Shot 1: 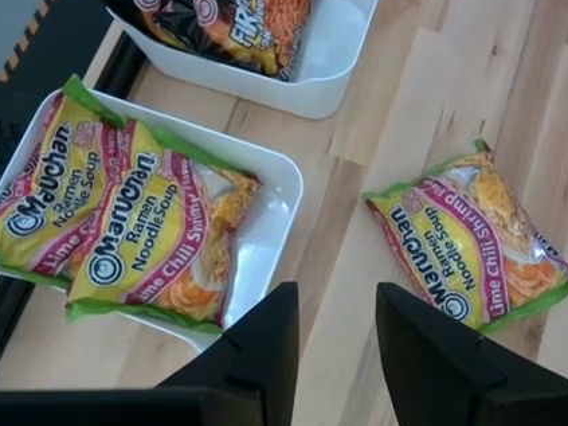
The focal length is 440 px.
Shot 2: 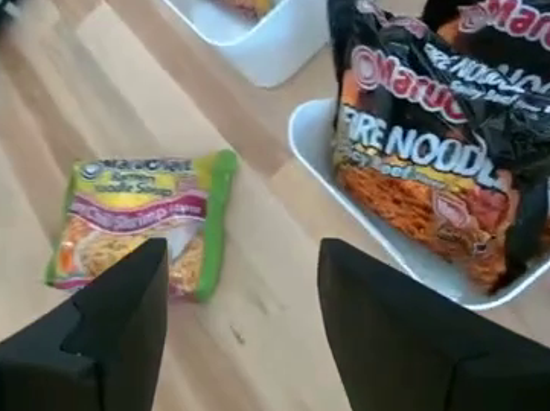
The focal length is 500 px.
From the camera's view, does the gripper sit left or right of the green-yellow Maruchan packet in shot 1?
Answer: left
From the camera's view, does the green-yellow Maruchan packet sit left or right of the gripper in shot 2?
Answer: left
